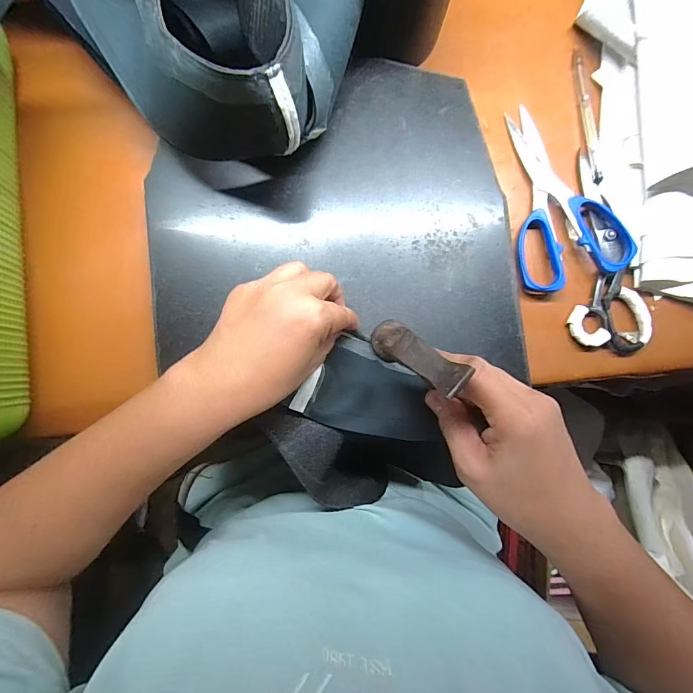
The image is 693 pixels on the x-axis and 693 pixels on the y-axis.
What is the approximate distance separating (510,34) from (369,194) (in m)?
0.221

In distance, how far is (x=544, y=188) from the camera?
1.196 ft

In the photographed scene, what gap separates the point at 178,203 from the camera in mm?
334

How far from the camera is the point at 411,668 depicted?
8.00 inches

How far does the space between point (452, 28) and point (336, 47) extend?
0.160 m

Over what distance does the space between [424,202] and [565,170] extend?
153mm

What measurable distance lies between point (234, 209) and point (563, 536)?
1.127 ft

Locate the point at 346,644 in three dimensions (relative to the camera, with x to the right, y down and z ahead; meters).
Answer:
(0.000, 0.162, 0.210)

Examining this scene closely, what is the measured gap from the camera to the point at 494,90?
373mm

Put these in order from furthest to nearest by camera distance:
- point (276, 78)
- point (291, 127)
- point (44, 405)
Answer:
point (44, 405)
point (291, 127)
point (276, 78)

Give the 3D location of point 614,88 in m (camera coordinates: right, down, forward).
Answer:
(0.254, -0.244, 0.366)

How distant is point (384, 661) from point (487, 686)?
2.03 inches

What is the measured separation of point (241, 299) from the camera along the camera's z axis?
25.7 cm

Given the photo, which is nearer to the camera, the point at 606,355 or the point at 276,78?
the point at 276,78

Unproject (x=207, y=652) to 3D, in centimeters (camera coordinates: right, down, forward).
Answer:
(-7.2, 15.8, 20.0)

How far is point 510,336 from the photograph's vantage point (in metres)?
0.339

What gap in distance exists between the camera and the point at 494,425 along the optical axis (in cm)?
23.1

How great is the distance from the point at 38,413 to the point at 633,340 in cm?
53.8

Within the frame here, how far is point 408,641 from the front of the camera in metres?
0.215

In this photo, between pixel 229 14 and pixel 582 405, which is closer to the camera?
pixel 229 14

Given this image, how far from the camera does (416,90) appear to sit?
34.9 centimetres

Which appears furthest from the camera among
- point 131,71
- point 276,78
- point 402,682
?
point 131,71

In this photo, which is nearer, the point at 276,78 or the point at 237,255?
the point at 276,78
